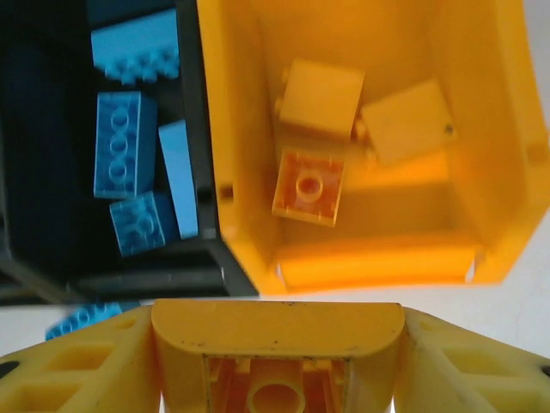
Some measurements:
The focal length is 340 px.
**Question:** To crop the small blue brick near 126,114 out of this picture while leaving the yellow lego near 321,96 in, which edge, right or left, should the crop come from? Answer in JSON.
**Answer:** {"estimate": "left"}

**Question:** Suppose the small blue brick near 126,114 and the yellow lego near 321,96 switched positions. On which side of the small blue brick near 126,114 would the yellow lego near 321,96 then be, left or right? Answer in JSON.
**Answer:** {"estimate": "left"}

